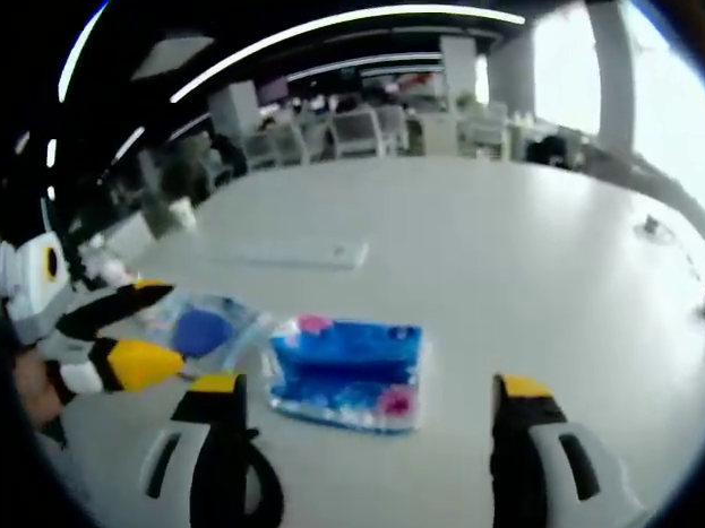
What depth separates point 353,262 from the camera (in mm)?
336

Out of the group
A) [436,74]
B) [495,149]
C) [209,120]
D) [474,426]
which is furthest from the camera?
[209,120]

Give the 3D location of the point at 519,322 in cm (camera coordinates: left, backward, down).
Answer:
(-18.0, -20.9, 6.3)

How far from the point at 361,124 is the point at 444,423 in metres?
2.176

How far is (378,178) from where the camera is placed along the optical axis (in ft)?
1.975

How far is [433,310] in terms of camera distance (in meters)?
0.248

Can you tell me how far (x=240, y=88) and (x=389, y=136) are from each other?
4230 mm

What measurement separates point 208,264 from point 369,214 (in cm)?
32.8

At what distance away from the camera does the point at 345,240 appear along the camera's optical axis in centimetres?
38.6

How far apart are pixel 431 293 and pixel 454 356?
87mm

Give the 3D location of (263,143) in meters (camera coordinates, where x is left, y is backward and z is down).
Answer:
(0.997, -2.291, -1.335)

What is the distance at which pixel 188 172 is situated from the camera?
158.79 inches

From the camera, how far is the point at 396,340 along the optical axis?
0.671ft

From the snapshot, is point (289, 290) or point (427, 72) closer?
point (289, 290)

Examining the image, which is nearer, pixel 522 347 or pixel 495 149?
pixel 522 347

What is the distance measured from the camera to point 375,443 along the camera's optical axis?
0.498 ft

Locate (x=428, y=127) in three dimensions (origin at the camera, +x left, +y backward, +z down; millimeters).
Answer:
(-835, -2321, -1564)

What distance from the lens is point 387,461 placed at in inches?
5.41

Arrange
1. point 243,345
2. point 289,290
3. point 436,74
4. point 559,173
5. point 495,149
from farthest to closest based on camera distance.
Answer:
point 436,74, point 495,149, point 559,173, point 289,290, point 243,345

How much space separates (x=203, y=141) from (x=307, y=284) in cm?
565.1

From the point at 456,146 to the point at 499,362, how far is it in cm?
281.7

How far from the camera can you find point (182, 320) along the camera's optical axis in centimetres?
28.2

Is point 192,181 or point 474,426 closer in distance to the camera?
point 474,426
